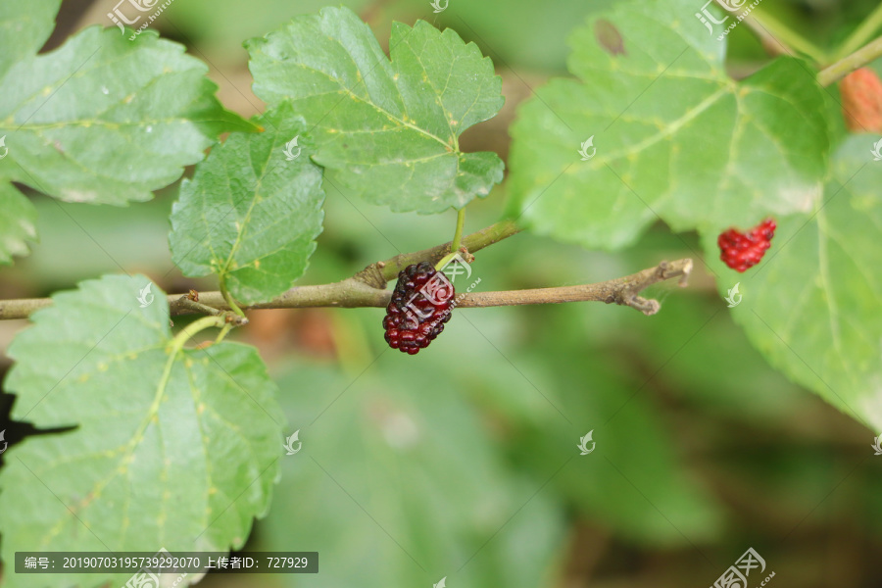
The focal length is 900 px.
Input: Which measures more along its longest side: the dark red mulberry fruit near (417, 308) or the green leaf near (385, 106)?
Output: green leaf
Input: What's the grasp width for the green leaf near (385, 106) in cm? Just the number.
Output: 4
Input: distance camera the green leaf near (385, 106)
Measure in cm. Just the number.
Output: 19
